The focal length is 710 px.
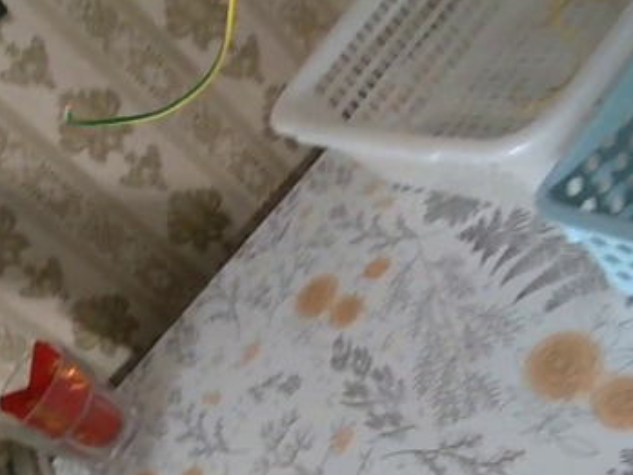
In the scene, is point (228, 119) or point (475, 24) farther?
point (228, 119)

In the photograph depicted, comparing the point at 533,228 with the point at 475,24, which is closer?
the point at 533,228

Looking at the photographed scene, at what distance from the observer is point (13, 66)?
1.983 ft

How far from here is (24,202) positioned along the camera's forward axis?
0.637 metres

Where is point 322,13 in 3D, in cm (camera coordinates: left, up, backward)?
(-0.6, 21.8, -72.0)

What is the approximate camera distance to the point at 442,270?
47.3 cm

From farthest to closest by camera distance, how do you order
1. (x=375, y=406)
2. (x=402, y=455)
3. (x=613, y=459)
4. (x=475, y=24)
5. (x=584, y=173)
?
1. (x=475, y=24)
2. (x=375, y=406)
3. (x=402, y=455)
4. (x=584, y=173)
5. (x=613, y=459)

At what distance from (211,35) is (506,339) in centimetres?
41.9

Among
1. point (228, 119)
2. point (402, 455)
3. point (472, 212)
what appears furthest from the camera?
point (228, 119)

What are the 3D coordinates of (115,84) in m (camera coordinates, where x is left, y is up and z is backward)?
(0.181, 0.136, -0.647)

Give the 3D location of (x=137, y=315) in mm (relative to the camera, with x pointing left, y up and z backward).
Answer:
(182, -80, -714)

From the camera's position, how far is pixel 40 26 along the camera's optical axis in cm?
60.6

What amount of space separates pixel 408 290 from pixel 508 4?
273 mm

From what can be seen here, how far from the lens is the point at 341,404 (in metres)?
0.452

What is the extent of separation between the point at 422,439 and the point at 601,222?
0.162 metres

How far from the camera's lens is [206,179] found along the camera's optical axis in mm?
711

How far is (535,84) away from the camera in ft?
1.722

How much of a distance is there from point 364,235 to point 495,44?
0.188 m

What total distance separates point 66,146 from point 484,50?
1.212 ft

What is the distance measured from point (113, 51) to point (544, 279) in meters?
0.427

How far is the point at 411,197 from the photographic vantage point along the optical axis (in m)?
0.543

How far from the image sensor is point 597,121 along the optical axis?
0.346m

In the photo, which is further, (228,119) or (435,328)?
(228,119)
